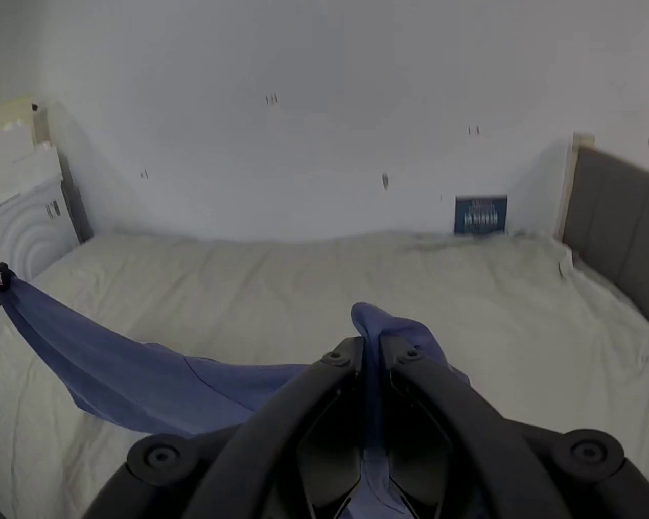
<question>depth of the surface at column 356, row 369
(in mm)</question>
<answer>Its depth is about 86 mm.</answer>
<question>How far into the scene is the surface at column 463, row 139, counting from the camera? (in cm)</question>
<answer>72.3 cm from the camera.</answer>
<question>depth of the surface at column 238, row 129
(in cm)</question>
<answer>It's about 86.3 cm away.</answer>
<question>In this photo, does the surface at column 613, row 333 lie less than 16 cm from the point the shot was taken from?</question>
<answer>no</answer>
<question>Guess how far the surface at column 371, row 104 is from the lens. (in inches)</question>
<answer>Roughly 29.0 in from the viewpoint.</answer>
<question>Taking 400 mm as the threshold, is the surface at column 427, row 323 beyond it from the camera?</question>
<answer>yes</answer>
